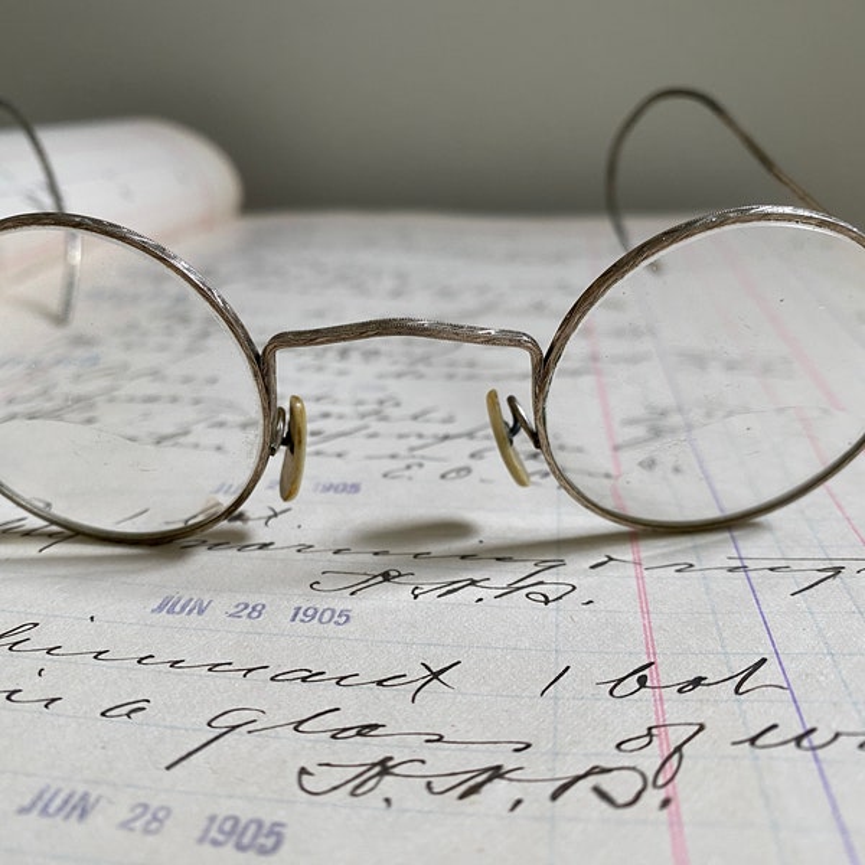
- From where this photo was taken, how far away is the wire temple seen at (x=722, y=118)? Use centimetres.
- The camera is 26 cm from the wire temple seen at (x=722, y=118).
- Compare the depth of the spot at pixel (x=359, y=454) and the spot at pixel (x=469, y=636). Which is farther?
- That's the spot at pixel (x=359, y=454).
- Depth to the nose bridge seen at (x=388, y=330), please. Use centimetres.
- Depth: 16 cm.
